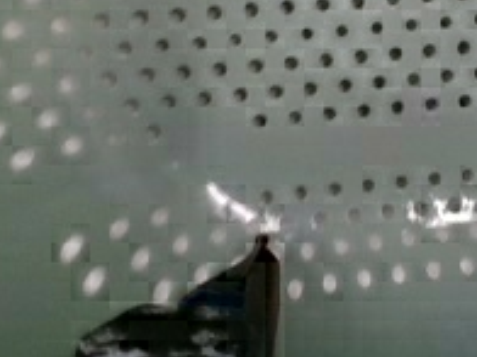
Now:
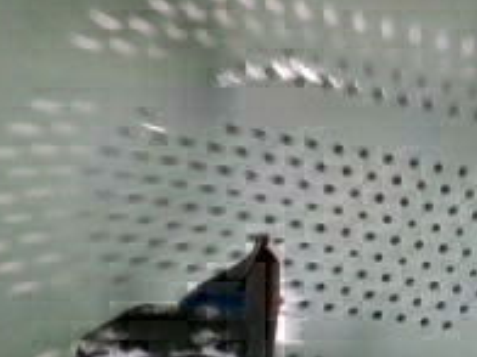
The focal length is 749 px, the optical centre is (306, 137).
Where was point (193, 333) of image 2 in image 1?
on the gripper
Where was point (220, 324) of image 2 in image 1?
on the gripper
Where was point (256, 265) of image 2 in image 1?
on the gripper
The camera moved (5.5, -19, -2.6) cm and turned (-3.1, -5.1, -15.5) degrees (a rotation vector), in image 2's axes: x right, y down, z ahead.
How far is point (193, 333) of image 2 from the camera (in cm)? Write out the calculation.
In image 1: it moves with the camera, so can't triangulate
Estimated depth: about 11.7 cm
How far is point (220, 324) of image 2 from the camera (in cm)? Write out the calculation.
In image 1: it moves with the camera, so can't triangulate
Estimated depth: about 12.0 cm
